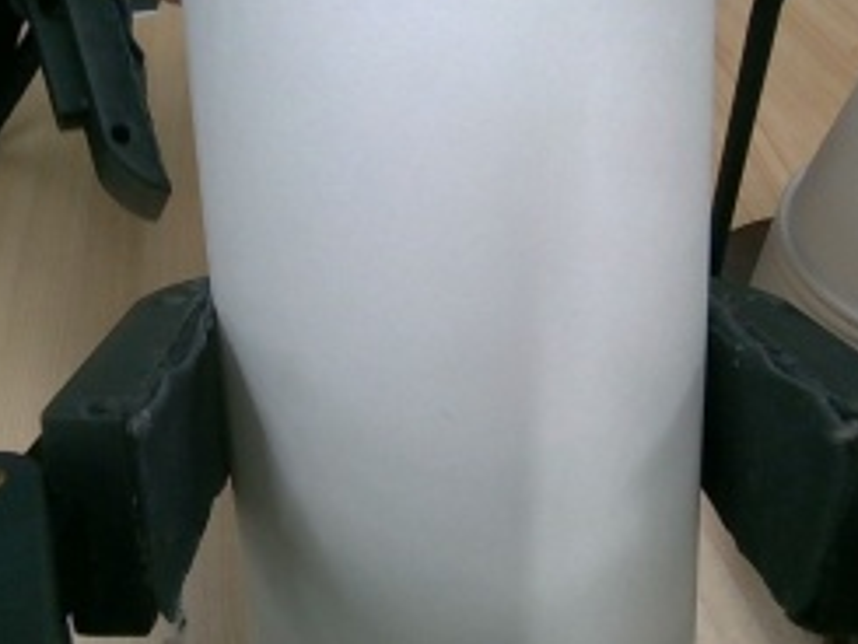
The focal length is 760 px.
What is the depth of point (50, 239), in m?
0.32
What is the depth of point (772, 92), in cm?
32.8
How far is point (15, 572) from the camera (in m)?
0.06
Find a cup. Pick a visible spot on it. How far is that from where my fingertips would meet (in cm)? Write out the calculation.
Where the fingertips would meet: at (450, 334), depth ≈ 11.2 cm
Cup: at (457, 271), depth ≈ 7.0 cm
Forward = object depth - fingertip depth = 7.0 - 11.2 = -4.2 cm
Right of the fingertips ≈ -0.3 cm
Down from the fingertips ≈ -0.8 cm
Distance = sqrt(forward^2 + right^2 + down^2) = sqrt((-4.2)^2 + (-0.3)^2 + (-0.8)^2) = 4.3 cm
